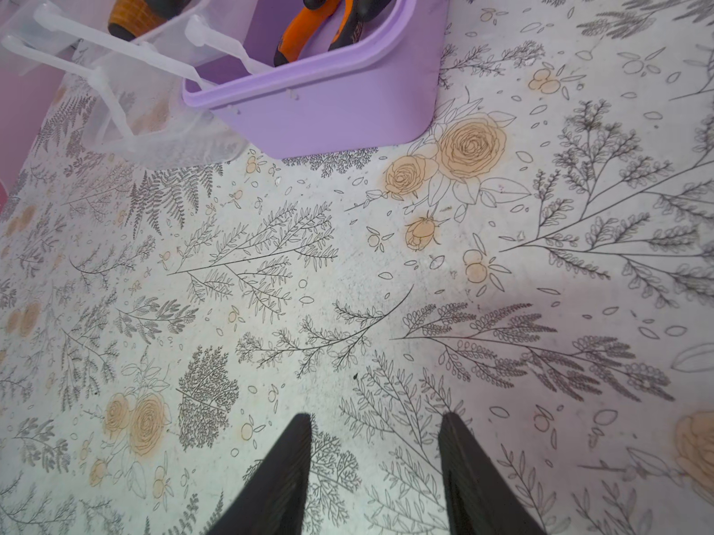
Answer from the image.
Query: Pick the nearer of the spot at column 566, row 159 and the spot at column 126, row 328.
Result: The spot at column 566, row 159.
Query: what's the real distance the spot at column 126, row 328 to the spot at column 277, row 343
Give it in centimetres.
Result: About 17.1 centimeters.
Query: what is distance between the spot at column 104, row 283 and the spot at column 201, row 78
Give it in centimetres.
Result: About 23.9 centimeters.
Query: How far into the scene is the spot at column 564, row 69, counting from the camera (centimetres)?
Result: About 15.7 centimeters.
